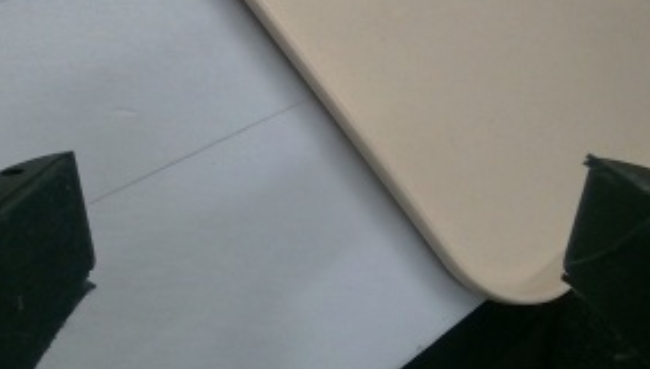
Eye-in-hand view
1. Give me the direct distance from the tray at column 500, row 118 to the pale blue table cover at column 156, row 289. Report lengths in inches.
Best guess: 6.5 in.
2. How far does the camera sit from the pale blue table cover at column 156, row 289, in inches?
Around 6.3 in.
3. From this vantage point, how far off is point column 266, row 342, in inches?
Looks like 6.4 in.
